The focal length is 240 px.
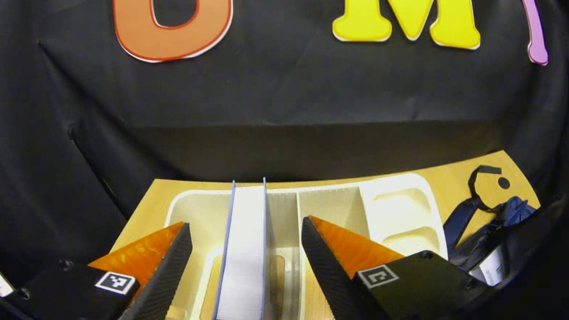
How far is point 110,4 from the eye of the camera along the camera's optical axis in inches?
9.92

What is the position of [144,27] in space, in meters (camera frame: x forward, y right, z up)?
(0.300, -0.258, 0.277)

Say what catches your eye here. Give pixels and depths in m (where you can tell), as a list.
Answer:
- white book (244, 253): 0.156 m
- schoolbag (472, 247)
- cream bookshelf (401, 185): 0.271 m

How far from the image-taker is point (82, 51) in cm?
30.3

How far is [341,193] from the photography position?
0.955 ft

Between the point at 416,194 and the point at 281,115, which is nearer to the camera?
the point at 416,194

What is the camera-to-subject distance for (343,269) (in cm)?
9.3

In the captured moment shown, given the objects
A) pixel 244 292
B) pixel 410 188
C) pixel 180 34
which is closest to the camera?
pixel 244 292

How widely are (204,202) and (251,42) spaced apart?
302mm

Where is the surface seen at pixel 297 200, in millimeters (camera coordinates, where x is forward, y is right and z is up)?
(282, 17, -58)

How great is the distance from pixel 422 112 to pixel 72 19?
0.82 m

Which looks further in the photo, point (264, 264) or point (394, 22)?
point (394, 22)

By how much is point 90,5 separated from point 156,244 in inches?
21.75

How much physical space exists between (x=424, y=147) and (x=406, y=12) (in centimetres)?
33.9

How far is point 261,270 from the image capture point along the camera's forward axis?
14.3cm

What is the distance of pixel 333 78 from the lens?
38.1cm

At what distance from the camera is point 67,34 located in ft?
0.86

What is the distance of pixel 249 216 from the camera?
0.619 feet
